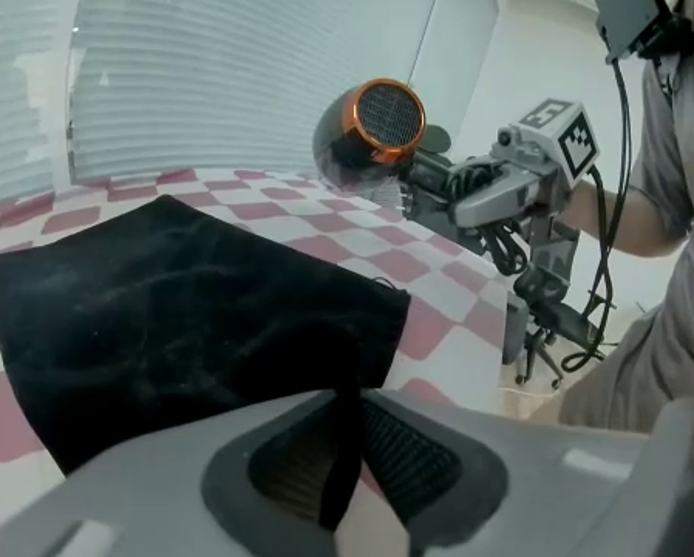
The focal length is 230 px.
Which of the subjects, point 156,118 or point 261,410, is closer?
point 261,410

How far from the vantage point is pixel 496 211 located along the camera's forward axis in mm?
194

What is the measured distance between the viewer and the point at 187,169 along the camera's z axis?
0.418m

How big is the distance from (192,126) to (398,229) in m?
0.471

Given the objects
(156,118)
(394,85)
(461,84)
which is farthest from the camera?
(461,84)

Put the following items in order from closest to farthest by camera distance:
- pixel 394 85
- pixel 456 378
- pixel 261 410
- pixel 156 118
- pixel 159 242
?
pixel 261 410 < pixel 394 85 < pixel 456 378 < pixel 159 242 < pixel 156 118

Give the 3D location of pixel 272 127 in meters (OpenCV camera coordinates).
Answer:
(-0.191, -0.390, 0.524)

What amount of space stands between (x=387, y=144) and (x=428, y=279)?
0.190 meters

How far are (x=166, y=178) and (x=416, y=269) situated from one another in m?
0.478

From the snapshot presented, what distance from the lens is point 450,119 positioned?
1.384 metres

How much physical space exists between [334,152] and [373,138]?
0.138ft

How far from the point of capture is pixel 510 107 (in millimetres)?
1400

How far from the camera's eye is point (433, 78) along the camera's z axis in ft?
3.051

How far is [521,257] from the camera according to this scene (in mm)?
240

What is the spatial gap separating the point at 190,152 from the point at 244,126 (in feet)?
0.470

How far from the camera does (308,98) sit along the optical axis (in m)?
0.546

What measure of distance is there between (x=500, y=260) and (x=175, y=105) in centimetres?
60.1

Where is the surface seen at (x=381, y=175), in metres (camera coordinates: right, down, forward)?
(0.029, -0.087, 0.186)

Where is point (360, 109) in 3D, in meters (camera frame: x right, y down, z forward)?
(0.010, -0.113, 0.135)

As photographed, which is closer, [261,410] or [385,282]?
[261,410]

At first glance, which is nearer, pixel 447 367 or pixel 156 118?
pixel 447 367

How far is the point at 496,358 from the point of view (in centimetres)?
19.6

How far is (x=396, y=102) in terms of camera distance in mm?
136
